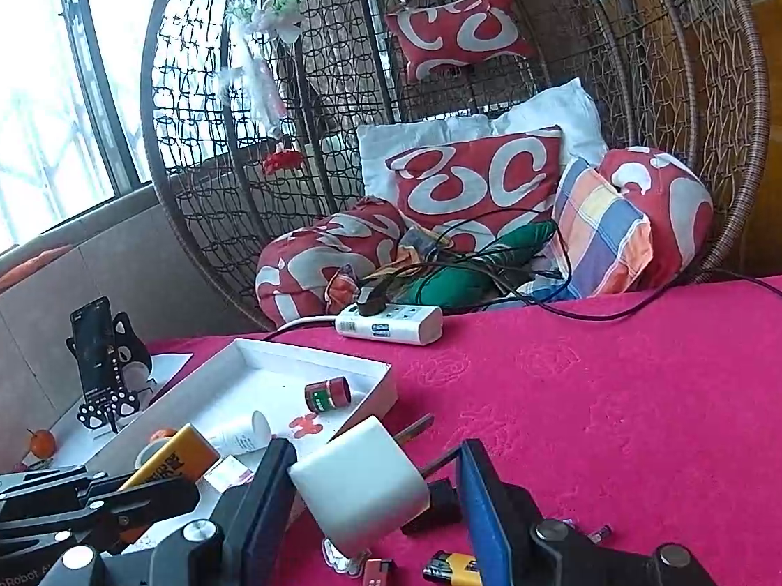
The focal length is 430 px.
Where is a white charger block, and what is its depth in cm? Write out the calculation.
Position in the image: (361, 483)
Endpoints: (313, 516), (407, 456)
Apparent size = √((407 - 313)² + (516 - 456)²) = 112 px
Actual size ≈ 2.7 cm
Depth = focal length · actual size / apparent size = 430 · 2.7 / 112 = 10.4 cm
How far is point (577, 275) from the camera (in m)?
0.518
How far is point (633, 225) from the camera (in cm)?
41.3
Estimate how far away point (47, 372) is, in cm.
57.3
